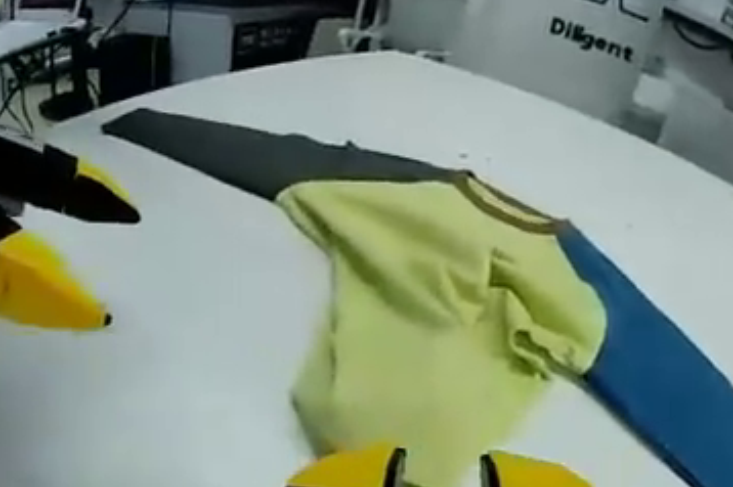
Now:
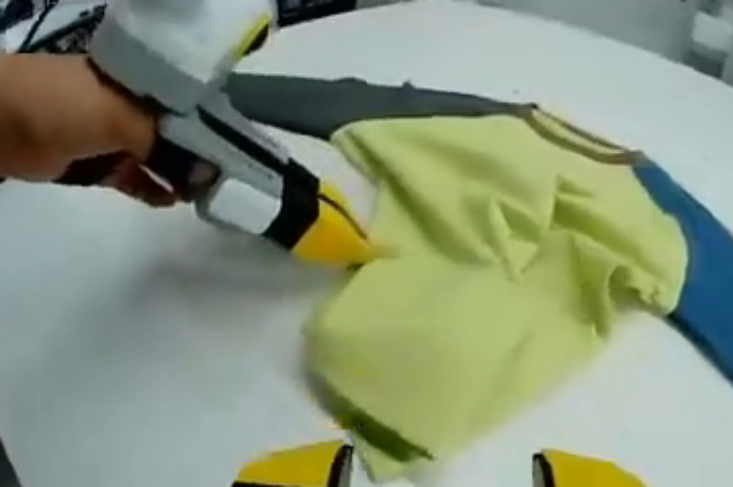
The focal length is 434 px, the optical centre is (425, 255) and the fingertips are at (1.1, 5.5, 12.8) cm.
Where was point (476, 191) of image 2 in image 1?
[420, 254]
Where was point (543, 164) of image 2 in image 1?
[477, 231]
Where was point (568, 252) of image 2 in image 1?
[501, 316]
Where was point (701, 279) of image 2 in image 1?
[617, 341]
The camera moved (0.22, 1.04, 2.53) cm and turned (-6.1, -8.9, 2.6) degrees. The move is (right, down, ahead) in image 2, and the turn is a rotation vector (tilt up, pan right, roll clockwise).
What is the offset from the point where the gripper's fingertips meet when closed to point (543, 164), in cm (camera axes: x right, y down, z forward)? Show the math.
In image 1: (477, 231)
Lens distortion: too large to triangulate
Estimated depth ≈ 28.5 cm
Right of the camera ≈ 8.1 cm
Down from the camera ≈ -6.2 cm
Offset = (right, down, depth) - fingertips = (8.1, -6.2, 28.5) - (1.1, 5.5, 12.8) = (7.0, -11.7, 15.7) cm
If I closed now, would that point be between the fingertips? no
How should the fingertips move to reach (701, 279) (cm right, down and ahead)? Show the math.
In image 1: (617, 341)
Lens distortion: too large to triangulate
Estimated depth ≈ 25.4 cm
Right of the camera ≈ 18.9 cm
Down from the camera ≈ 1.6 cm
Offset = (right, down, depth) - fingertips = (18.9, 1.6, 25.4) - (1.1, 5.5, 12.8) = (17.8, -3.9, 12.6) cm
If I closed now, would that point be between the fingertips? no
